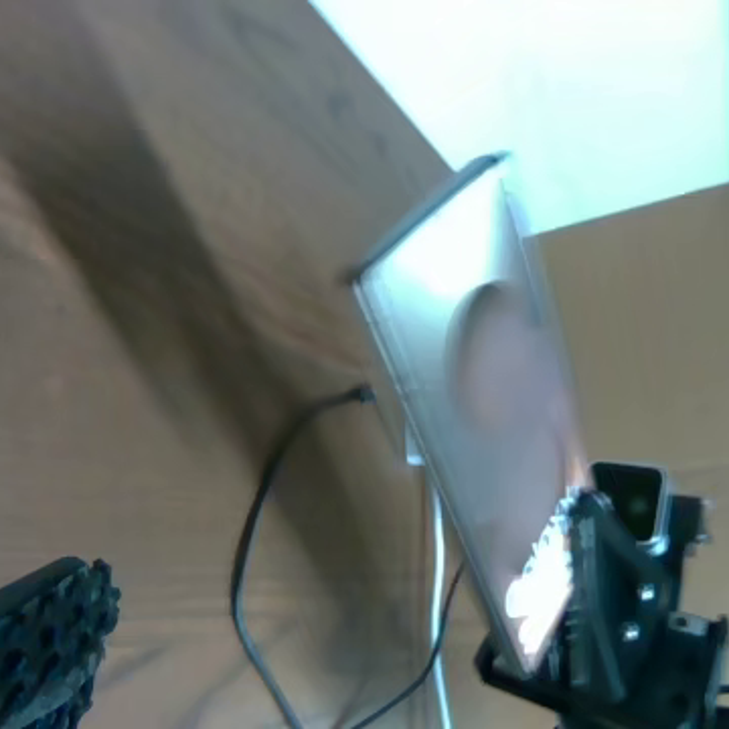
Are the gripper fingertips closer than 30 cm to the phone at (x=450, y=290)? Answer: Yes
